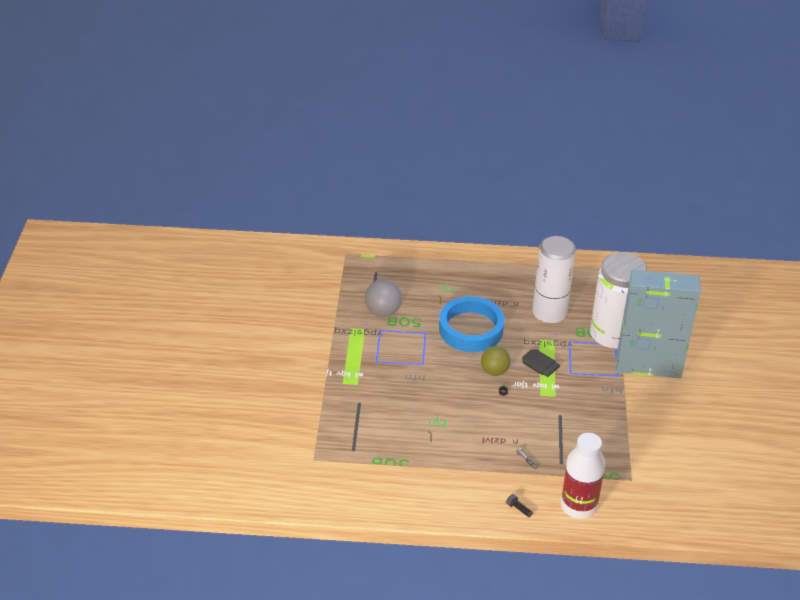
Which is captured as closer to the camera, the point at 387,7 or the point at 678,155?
the point at 678,155

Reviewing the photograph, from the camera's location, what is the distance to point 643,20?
165.83 inches

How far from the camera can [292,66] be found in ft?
13.531

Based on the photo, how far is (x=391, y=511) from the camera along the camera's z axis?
1712 mm

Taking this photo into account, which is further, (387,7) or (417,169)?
(387,7)

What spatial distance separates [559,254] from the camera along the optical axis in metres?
1.894

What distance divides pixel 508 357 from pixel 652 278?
234mm

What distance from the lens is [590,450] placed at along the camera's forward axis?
5.354 feet

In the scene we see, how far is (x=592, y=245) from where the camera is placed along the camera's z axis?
3491 millimetres

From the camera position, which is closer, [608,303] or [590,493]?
[590,493]

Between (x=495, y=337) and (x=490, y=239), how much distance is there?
62.57 inches

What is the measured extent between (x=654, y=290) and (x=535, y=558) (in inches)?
42.79

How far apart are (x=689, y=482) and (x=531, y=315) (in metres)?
0.375

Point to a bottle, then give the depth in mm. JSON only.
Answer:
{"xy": [583, 477], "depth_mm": 1653}

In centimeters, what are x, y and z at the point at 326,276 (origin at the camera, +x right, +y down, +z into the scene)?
(-11.5, -3.7, 205.6)

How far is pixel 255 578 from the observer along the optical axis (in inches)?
105.56

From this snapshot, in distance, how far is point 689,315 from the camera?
5.960 ft

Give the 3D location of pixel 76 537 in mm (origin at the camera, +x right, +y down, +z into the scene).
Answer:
(-678, 498, 2751)
